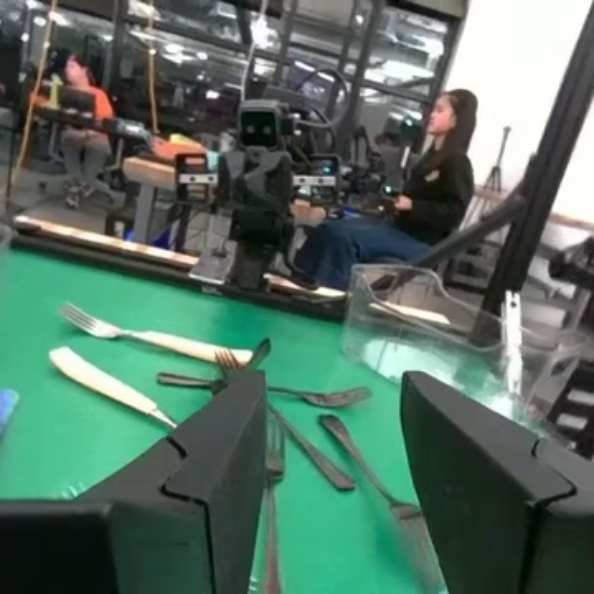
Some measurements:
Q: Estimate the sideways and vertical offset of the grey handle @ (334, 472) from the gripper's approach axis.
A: 2.6 centimeters to the right / 21.3 centimeters down
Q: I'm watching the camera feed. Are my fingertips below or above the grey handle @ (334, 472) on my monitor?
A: above
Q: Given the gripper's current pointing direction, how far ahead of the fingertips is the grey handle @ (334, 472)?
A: 25.1 centimeters
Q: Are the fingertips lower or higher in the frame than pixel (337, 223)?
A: lower
